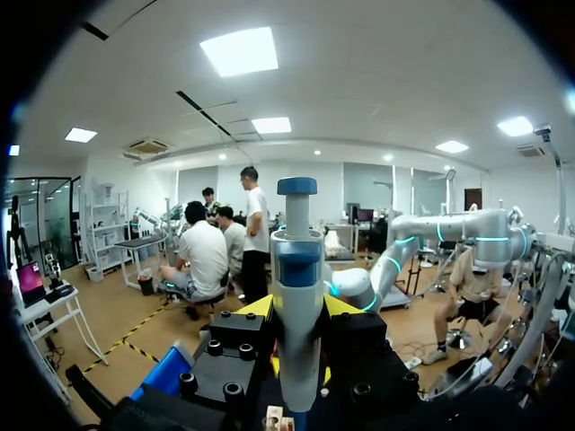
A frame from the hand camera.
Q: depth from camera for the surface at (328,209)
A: 5.42 metres
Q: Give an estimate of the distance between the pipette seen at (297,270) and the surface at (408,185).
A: 6.54 metres
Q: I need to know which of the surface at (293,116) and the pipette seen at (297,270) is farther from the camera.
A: the surface at (293,116)
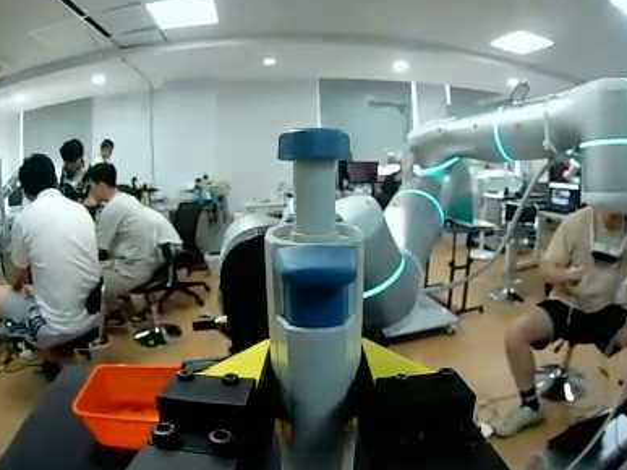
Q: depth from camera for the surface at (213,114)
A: 4.84 metres
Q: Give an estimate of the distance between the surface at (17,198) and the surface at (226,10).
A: 3.03 metres
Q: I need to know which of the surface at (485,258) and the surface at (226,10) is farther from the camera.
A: the surface at (485,258)
